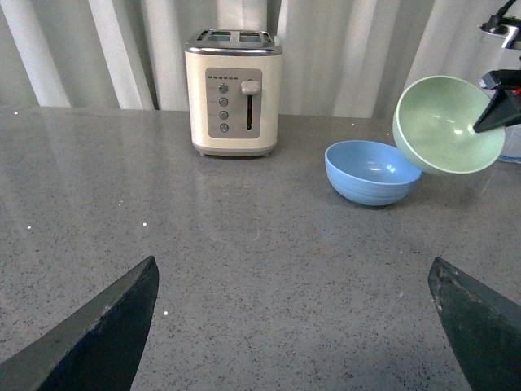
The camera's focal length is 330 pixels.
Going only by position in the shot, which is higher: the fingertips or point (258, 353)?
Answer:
the fingertips
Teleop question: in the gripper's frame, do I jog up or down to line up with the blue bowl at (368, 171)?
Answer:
down
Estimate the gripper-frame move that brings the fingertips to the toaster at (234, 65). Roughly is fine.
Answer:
left 0.05 metres, up 0.00 metres, forward 0.44 metres
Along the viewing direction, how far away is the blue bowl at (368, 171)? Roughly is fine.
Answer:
0.51 metres
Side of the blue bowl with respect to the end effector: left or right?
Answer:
right
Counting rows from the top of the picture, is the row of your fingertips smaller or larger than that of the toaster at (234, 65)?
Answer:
larger
